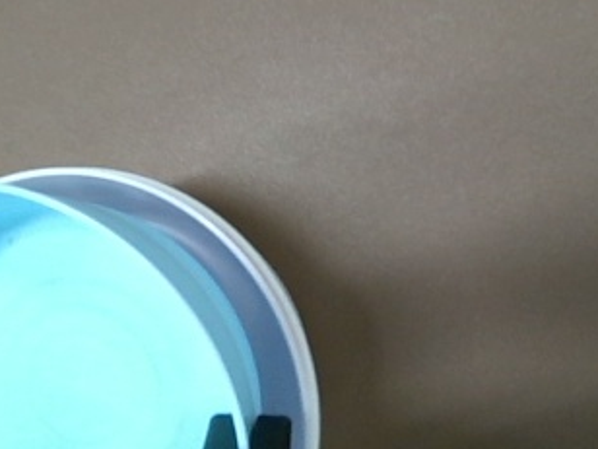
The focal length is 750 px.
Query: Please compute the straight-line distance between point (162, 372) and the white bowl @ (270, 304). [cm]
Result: ~3.3 cm
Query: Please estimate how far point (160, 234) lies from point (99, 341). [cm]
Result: ~3.6 cm
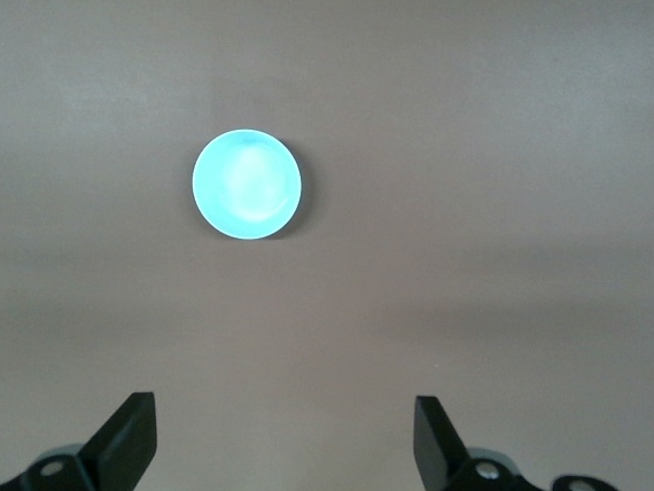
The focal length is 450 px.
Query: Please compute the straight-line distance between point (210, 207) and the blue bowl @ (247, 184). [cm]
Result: ~5.2 cm
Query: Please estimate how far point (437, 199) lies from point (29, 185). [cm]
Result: ~49.5 cm
